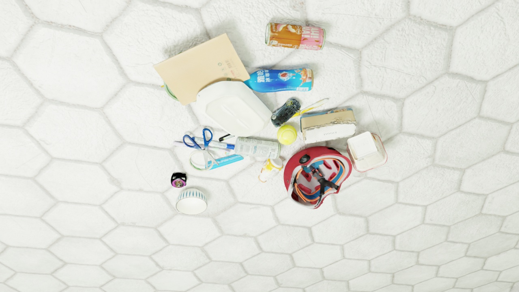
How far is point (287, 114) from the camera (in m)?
1.13
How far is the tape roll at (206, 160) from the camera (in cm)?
127.5
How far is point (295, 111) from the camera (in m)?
1.16
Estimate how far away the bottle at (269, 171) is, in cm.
131.5
